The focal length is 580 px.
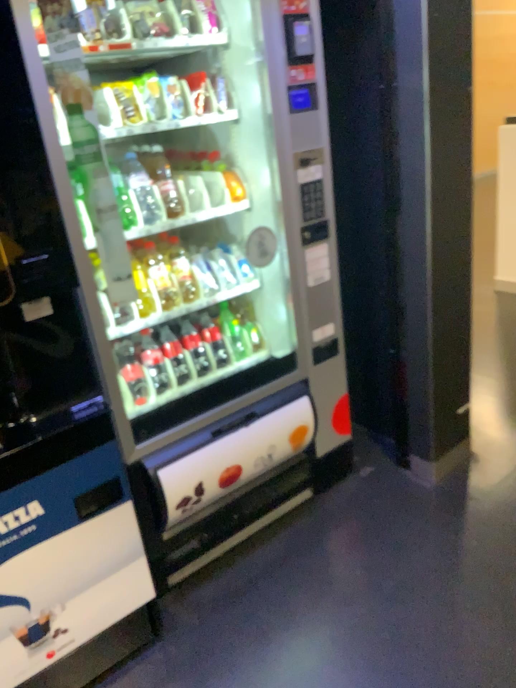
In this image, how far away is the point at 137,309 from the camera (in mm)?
1820

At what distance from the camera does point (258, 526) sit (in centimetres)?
202

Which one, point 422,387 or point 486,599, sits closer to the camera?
point 486,599

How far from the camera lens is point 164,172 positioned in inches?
70.1

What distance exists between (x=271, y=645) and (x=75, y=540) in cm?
63

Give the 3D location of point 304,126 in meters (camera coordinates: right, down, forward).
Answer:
(0.14, -0.65, 1.78)

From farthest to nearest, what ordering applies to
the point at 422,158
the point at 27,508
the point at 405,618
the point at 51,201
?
the point at 422,158
the point at 405,618
the point at 27,508
the point at 51,201

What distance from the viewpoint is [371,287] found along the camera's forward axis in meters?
2.25

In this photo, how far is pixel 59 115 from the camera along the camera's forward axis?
1.33 m

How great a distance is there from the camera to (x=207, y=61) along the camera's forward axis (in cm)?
190

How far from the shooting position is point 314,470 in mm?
2207

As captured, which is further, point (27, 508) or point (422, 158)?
point (422, 158)

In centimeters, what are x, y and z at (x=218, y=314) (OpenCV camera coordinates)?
(-15, -8, 217)

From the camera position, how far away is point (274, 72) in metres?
1.64

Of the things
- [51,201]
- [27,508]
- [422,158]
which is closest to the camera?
[51,201]

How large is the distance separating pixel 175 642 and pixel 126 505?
468 mm

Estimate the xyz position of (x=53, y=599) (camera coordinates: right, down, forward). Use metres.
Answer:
(-0.50, 0.65, 1.43)

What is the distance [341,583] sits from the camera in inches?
70.3

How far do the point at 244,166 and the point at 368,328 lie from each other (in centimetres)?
85

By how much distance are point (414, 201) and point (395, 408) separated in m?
0.85

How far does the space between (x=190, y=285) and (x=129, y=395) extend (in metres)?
0.40

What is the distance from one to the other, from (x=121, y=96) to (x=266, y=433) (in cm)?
108

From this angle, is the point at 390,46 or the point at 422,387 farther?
the point at 422,387
